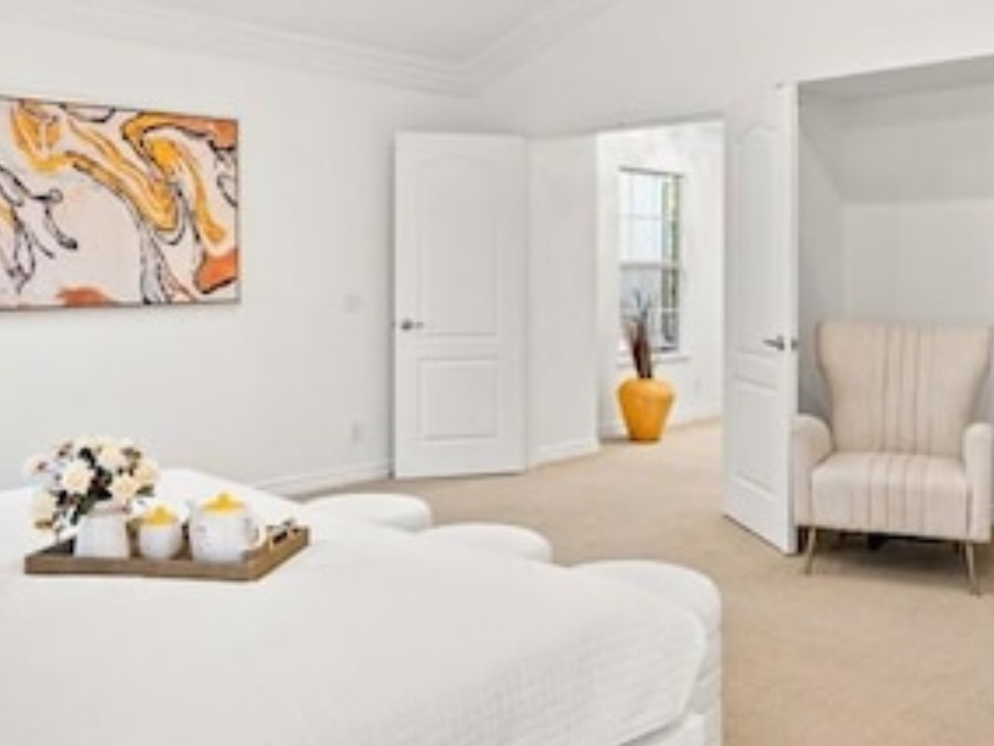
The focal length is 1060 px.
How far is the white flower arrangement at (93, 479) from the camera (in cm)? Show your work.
Edges: (33, 512), (158, 468)
Real size ≈ 29.8 cm
Size in the image = √((158 − 33)² + (512 − 468)²) = 133 px
Distance = focal length × real size ÷ size in the image = 1060 × 29.8 ÷ 133 = 237.5 cm
